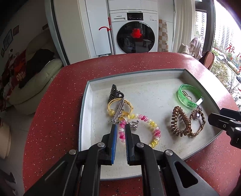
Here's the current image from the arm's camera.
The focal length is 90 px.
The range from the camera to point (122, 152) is 5.4in.
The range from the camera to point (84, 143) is 5.2in.
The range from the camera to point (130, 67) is 12.2in.
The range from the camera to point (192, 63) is 12.8in.
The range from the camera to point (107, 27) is 27.5in.
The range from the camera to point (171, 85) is 8.9in.
